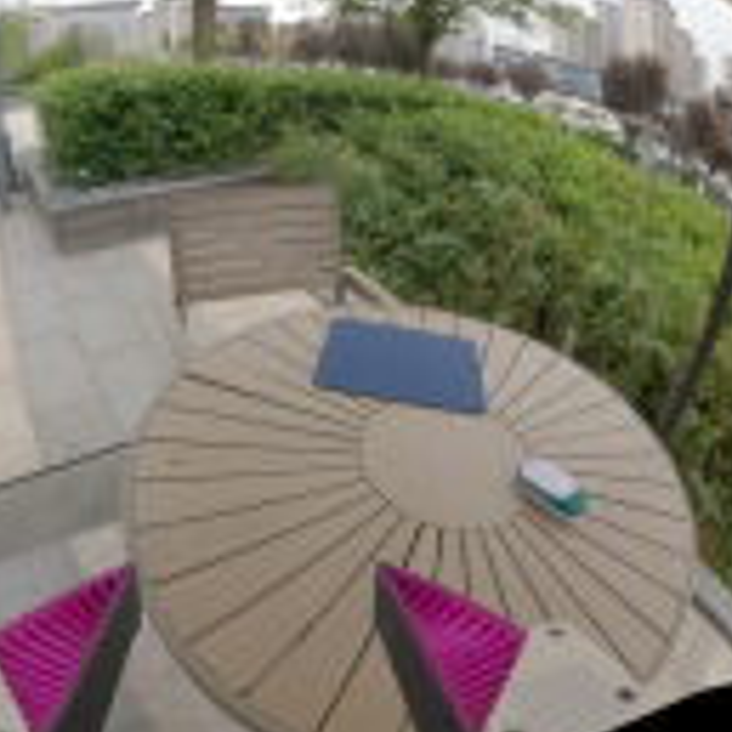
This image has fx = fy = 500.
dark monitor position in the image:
Not in this picture
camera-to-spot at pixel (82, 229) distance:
280.3 centimetres
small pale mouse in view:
Yes
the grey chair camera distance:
126.6 centimetres
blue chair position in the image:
Not in this picture
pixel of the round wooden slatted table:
(337, 519)
